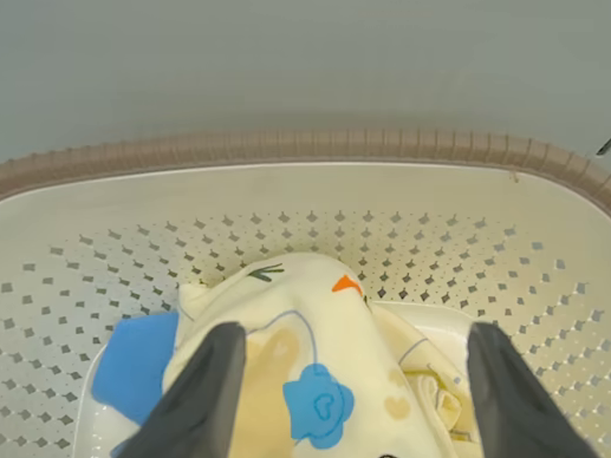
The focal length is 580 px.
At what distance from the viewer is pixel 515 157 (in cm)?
20.6

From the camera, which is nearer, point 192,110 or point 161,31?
point 161,31

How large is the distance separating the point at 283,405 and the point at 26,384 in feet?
0.421

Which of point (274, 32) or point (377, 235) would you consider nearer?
point (274, 32)

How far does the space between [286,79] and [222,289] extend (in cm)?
9.9

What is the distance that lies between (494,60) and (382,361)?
4.56 inches

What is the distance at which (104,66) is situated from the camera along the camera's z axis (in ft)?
0.741

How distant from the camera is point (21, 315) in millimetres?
258

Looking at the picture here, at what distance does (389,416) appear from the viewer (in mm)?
202

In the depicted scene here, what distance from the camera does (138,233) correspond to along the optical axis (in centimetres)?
25.6

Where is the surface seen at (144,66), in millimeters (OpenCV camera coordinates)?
(-59, -60, 223)

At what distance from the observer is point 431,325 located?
0.284 meters

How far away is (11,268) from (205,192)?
0.084 metres

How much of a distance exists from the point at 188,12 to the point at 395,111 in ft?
0.289

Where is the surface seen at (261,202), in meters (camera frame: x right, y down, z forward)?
(-0.018, -0.010, 0.239)

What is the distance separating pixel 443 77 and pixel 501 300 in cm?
10.6

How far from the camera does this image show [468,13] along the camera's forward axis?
0.592 feet

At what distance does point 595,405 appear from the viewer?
0.713 feet

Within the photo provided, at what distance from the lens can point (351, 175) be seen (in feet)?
0.731

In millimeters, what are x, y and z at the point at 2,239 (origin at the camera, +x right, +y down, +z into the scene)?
(-115, 4, 230)
